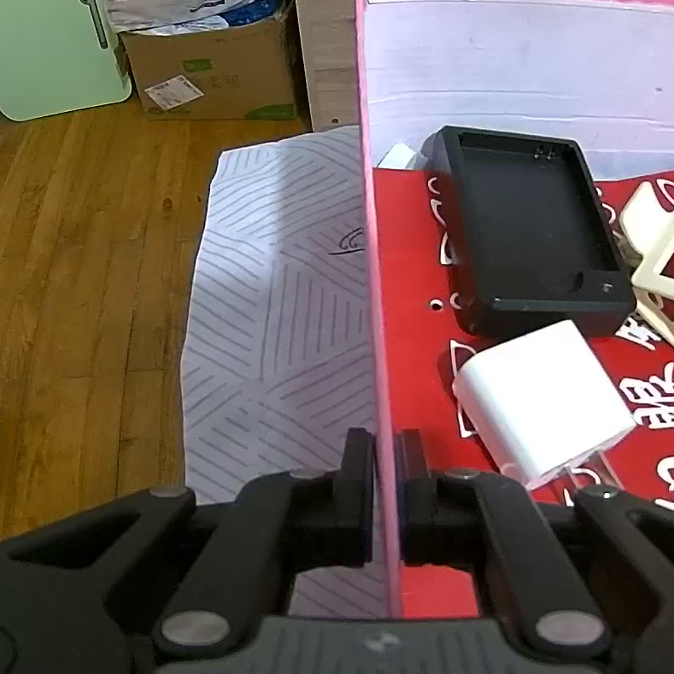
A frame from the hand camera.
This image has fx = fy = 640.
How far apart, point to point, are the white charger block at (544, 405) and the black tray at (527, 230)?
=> They're about 7.2 centimetres apart.
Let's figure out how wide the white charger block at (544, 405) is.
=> 4.0 centimetres wide.
